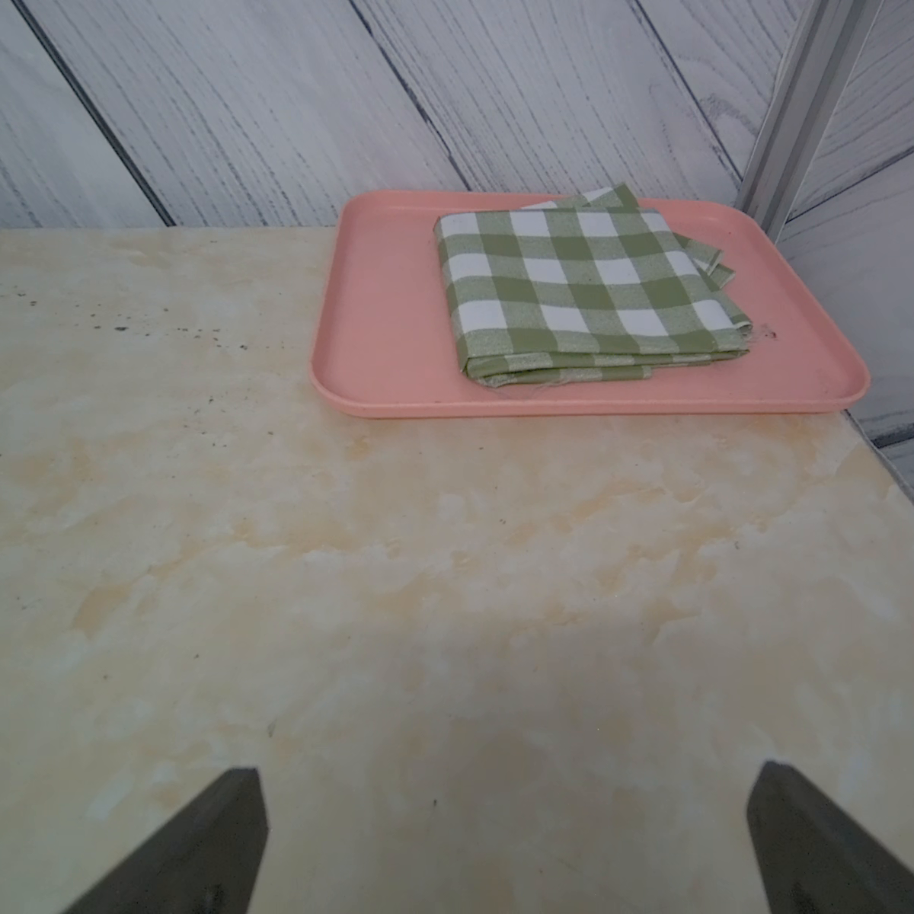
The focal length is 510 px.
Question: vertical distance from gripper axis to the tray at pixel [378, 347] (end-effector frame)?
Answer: 26 mm up

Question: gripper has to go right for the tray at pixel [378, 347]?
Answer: Nope

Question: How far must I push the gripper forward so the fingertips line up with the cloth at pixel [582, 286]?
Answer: 249 mm

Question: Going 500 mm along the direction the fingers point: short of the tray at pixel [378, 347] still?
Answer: Nope

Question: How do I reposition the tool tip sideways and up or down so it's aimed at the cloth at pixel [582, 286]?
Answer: 37 mm to the right, 52 mm up

